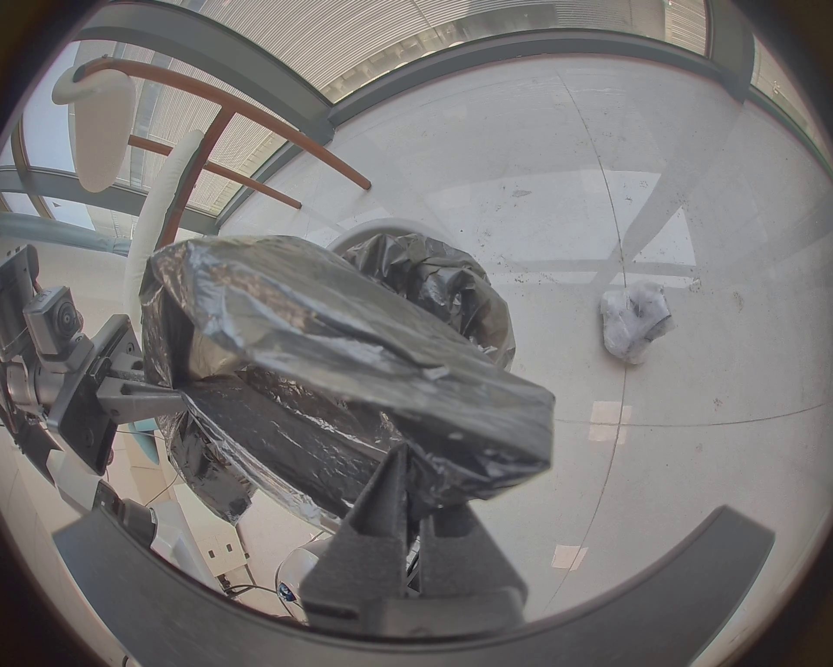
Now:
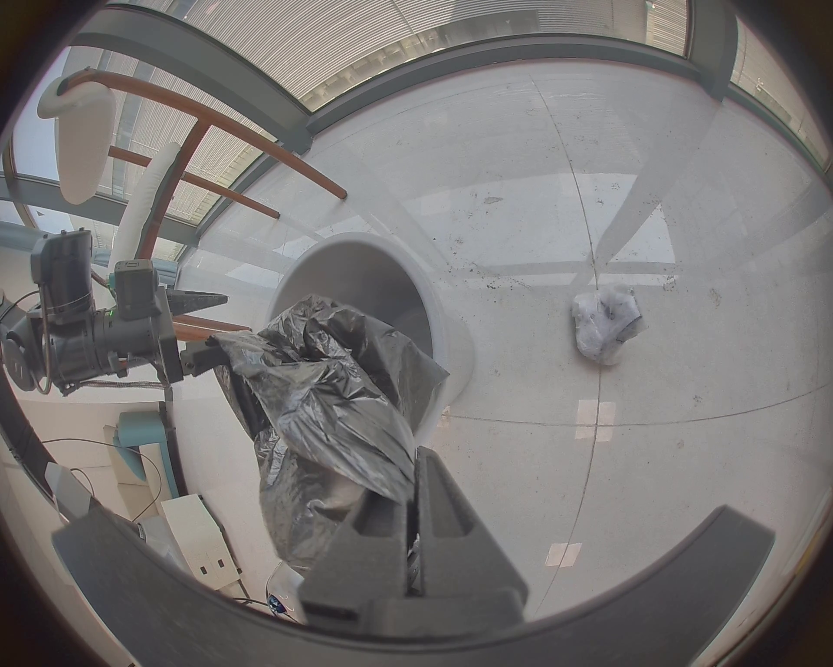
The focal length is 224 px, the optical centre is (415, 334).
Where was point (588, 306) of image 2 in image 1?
[617, 303]
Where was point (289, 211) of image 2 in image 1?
[311, 202]
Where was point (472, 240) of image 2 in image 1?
[500, 233]
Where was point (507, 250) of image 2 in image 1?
[535, 244]
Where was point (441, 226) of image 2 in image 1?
[468, 218]
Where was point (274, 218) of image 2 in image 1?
[296, 209]
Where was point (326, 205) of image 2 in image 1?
[349, 196]
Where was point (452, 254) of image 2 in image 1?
[479, 247]
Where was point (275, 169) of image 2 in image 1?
[297, 159]
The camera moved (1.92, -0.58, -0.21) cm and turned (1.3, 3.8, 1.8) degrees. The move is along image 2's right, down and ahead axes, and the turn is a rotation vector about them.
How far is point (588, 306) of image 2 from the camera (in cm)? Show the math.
Match in image 1: (617, 303)
Lens distortion: too large to triangulate
Depth ≈ 26.9 cm
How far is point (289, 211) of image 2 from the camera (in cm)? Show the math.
Match in image 1: (311, 202)
Lens distortion: too large to triangulate
Depth ≈ 65.7 cm
